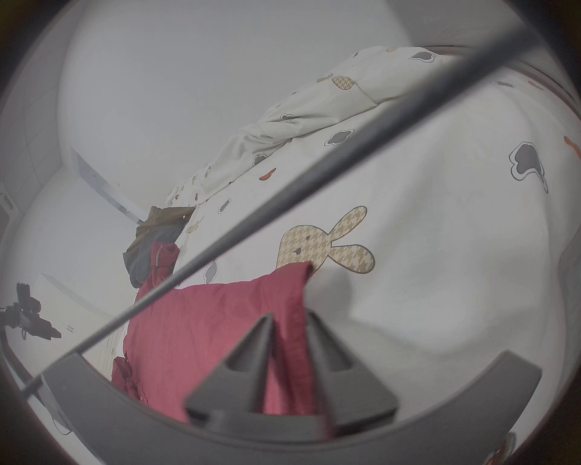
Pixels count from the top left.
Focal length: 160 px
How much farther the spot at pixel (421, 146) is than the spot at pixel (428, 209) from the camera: 27 millimetres.
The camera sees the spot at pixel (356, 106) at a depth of 198 millimetres.
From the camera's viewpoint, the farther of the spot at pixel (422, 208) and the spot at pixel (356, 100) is the spot at pixel (356, 100).
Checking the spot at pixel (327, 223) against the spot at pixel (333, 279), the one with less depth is the spot at pixel (333, 279).
